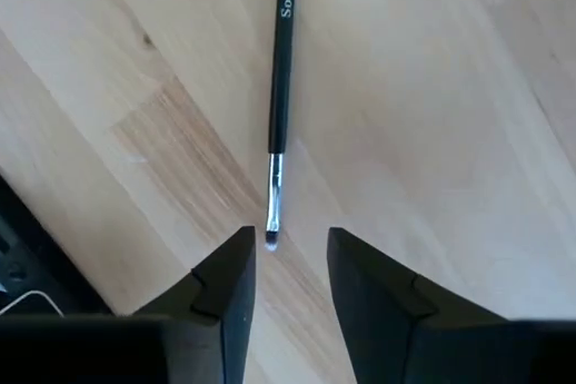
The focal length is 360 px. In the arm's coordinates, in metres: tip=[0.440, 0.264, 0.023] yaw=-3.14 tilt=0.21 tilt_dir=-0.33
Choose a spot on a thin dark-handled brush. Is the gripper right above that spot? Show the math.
Thin dark-handled brush: pixel (275, 170)
Going straight down, the gripper lands at: (304, 207)
Gap right in the picture ≈ -0.011 m
Gap up in the picture ≈ 0.015 m
Picture right, in the arm's axes = (cos(yaw), sin(yaw)) = (cos(-3.14), sin(-3.14)) = (-1.000, -0.002)
Picture up, in the arm's axes = (-sin(yaw), cos(yaw)) = (0.002, -1.000)
Move = gap right × picture right + gap up × picture up = -0.011 × (-1.000, -0.002) + 0.015 × (0.002, -1.000) = (0.011, -0.015) m
New position = tip + move = (0.440, 0.264) + (0.011, -0.015) = (0.451, 0.249) m
Length of the move = √(0.011² + (-0.015)²) = 0.019 m
Lined up (within 0.02 m)? 0.019 < 0.02, so yes
